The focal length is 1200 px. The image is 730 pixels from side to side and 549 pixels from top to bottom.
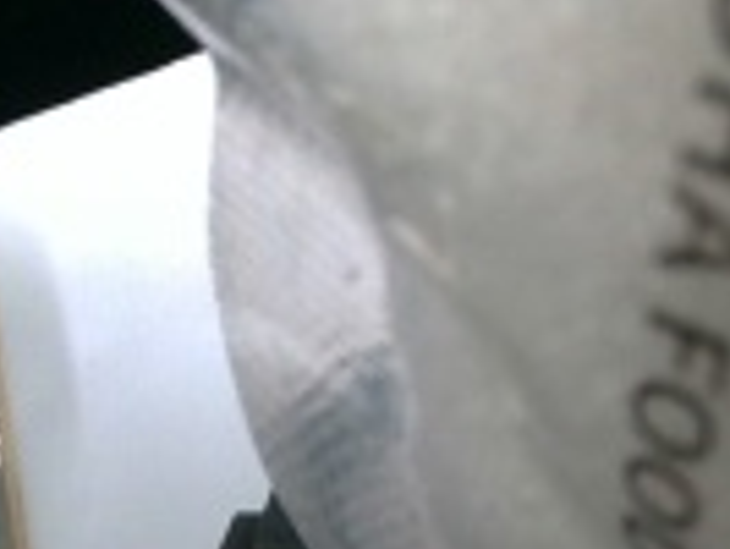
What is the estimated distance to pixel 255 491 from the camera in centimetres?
25.7

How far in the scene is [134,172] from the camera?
0.349 meters

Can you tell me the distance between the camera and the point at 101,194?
0.346 metres

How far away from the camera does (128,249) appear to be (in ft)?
1.072

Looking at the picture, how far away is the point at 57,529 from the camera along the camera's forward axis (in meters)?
0.264

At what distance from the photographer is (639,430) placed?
0.057 metres

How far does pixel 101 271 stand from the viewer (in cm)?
32.3

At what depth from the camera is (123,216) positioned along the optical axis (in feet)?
1.107

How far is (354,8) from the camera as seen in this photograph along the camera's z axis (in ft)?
0.222
